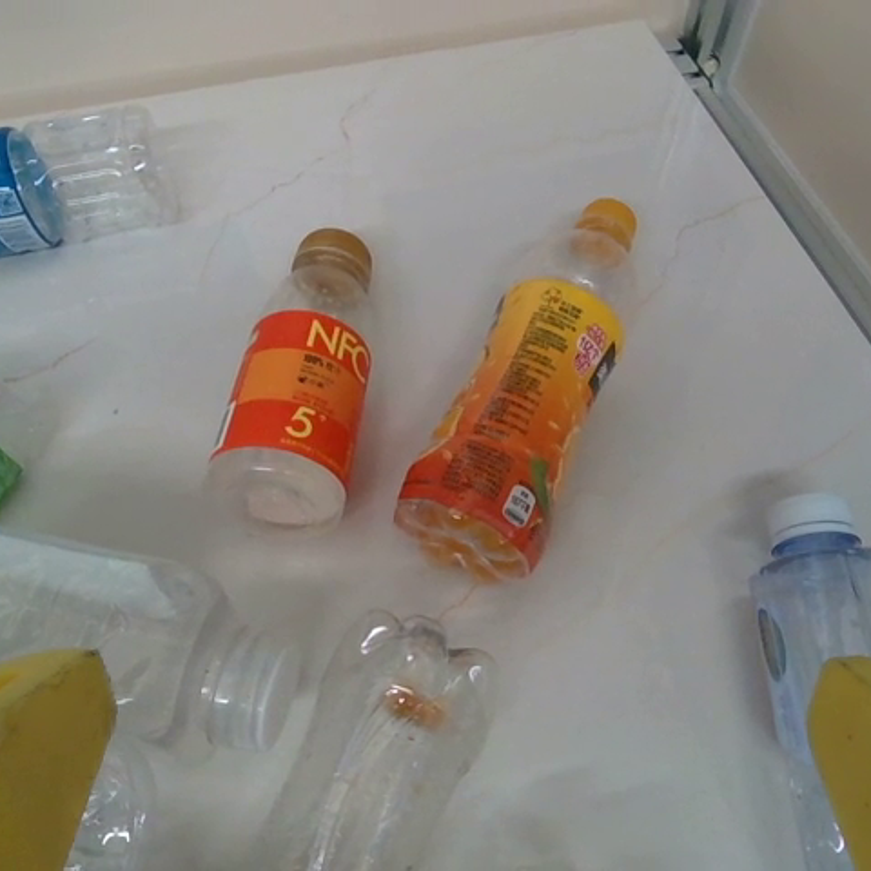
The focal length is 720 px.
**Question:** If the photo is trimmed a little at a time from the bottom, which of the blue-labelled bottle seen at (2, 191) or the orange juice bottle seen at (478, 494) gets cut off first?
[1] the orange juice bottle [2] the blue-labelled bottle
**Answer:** 1

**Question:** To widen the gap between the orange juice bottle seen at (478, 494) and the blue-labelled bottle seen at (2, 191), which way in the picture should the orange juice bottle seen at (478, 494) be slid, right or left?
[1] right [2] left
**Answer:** 1

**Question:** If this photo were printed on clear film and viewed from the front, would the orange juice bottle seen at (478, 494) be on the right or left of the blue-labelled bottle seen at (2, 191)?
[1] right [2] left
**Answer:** 1

